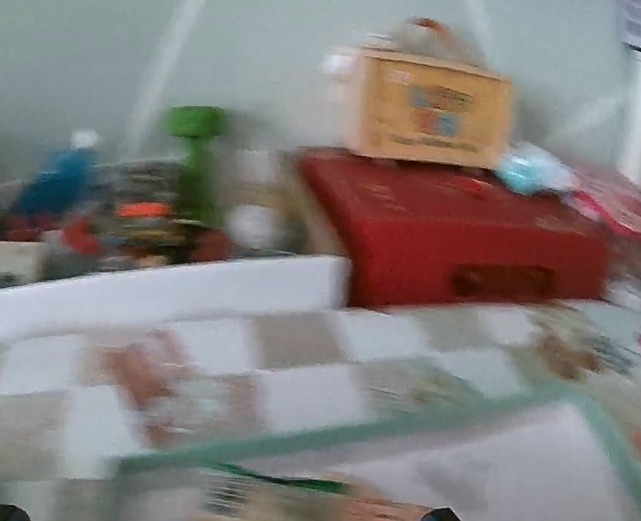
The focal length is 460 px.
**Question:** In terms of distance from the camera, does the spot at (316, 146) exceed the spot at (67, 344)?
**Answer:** yes

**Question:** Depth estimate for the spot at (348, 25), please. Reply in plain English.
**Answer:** That's 21.9 inches.

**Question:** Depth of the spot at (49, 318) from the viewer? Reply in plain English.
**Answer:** It's 12.1 inches away.

